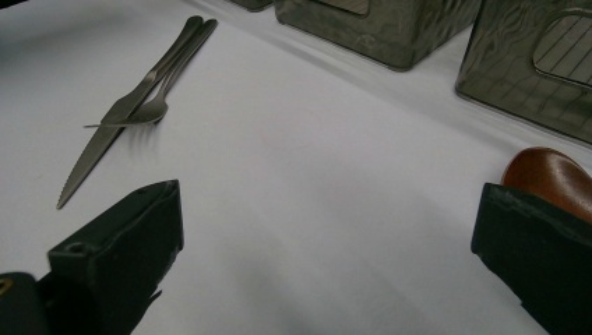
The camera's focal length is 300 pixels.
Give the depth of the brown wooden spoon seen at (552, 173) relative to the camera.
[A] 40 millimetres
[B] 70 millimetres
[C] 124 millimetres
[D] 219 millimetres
[C] 124 millimetres

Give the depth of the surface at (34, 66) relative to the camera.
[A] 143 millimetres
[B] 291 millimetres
[B] 291 millimetres

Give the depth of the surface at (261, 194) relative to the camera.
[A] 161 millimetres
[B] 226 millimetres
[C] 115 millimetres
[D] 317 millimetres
[A] 161 millimetres

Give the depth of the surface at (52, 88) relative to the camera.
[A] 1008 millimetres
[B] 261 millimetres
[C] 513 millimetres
[B] 261 millimetres

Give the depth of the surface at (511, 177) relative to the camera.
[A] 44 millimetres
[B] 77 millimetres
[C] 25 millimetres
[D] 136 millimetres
[D] 136 millimetres

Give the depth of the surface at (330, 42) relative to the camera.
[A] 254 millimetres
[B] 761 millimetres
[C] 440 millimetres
[A] 254 millimetres

